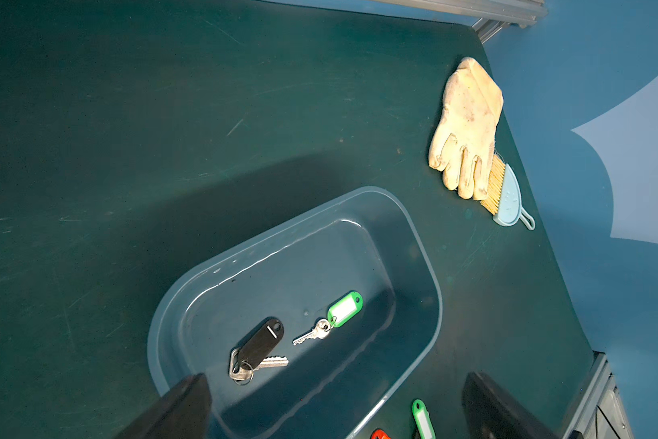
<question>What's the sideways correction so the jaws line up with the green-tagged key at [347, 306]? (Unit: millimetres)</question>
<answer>It's 11 millimetres to the right.</answer>
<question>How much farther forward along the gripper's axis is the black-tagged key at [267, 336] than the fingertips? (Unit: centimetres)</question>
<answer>11.2 centimetres or so.</answer>
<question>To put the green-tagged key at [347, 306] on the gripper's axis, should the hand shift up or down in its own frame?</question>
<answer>You'd move down.</answer>
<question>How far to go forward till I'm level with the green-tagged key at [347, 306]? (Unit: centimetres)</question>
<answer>About 15.9 centimetres, forward only.</answer>
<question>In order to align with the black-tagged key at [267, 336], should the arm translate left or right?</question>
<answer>Confirmed: left.</answer>
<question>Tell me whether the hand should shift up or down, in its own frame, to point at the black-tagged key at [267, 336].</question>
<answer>Move down.</answer>
